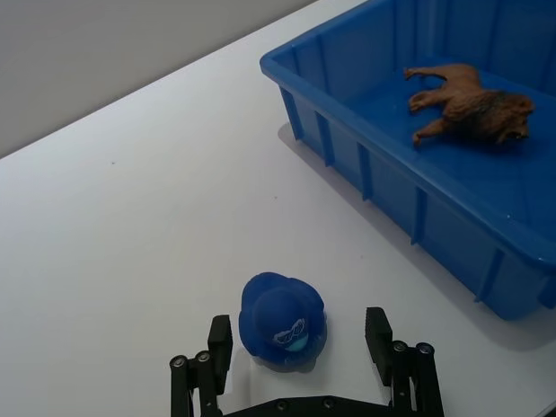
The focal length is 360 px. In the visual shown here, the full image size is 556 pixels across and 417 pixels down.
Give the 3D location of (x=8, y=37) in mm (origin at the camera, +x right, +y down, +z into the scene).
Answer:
(-283, -180, 368)

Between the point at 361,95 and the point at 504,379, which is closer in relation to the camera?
the point at 504,379

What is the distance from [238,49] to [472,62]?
0.922ft

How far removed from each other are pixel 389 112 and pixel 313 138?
71 millimetres

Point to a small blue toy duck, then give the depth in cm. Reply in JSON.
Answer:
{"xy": [282, 319], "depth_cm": 15.3}

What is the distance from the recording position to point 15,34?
0.369 meters

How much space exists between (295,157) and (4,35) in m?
0.340

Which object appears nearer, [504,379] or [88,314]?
[504,379]

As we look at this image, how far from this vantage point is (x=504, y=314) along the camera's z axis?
0.167m

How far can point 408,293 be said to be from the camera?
19.0 cm

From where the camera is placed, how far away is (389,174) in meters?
0.190

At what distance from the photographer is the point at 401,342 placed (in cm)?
15.6

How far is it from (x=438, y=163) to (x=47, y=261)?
30.0 cm

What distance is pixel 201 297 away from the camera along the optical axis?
21.9 cm

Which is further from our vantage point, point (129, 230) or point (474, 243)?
point (129, 230)

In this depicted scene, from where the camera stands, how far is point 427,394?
139mm

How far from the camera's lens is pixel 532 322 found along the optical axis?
0.167m

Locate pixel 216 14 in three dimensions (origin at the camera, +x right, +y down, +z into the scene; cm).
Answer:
(-7.9, -25.1, 45.3)
